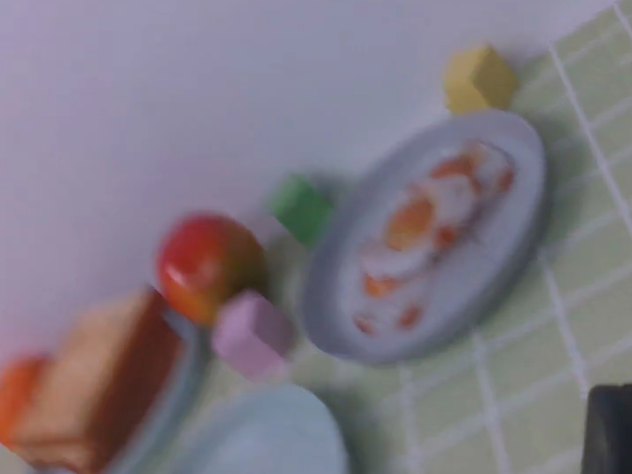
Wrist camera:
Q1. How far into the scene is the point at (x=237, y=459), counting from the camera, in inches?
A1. 20 in

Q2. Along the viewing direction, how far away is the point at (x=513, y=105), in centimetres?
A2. 53 cm

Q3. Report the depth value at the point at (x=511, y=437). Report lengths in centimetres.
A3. 36 cm

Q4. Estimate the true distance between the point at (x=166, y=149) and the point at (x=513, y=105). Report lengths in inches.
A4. 10 in

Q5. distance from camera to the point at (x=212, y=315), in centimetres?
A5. 58 cm

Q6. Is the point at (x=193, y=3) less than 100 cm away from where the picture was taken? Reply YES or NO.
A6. YES

